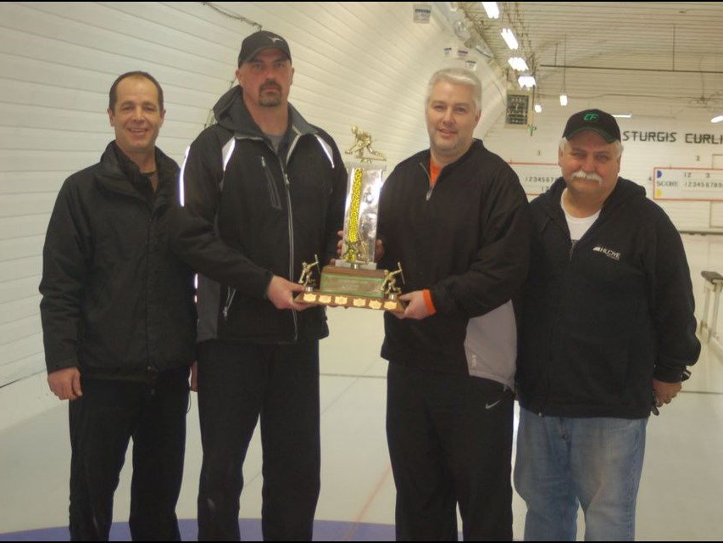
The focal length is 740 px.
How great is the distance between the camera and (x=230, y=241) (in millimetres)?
2552

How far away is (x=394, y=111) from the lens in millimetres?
14717

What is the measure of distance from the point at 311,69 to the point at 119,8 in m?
4.21

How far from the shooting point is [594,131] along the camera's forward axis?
93.8 inches

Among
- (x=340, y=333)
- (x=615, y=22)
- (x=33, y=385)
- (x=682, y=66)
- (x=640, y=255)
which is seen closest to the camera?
(x=640, y=255)

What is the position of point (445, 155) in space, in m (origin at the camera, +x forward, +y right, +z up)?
(2.49, 0.28, 0.39)

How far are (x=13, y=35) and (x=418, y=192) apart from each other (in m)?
3.37

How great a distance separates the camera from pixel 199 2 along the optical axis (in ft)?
20.9

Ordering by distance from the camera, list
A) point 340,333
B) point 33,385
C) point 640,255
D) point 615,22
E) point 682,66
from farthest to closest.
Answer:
point 682,66 > point 615,22 > point 340,333 > point 33,385 > point 640,255

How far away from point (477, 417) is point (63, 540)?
2174 millimetres

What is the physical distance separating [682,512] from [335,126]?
8577 mm

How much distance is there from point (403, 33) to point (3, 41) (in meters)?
8.33

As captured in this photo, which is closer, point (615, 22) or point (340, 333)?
point (340, 333)

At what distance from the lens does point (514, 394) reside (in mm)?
2569

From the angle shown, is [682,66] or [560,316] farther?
[682,66]

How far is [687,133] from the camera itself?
80.1 ft

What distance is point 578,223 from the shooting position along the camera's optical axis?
95.6 inches

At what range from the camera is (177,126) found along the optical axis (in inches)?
279

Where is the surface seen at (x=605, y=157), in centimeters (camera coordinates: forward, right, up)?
(238, 79, 37)

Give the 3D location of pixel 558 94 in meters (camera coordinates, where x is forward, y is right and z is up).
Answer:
(24.49, 6.51, 5.85)

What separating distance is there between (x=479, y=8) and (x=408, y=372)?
14.6 meters

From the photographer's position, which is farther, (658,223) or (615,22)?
(615,22)

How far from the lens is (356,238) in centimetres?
256
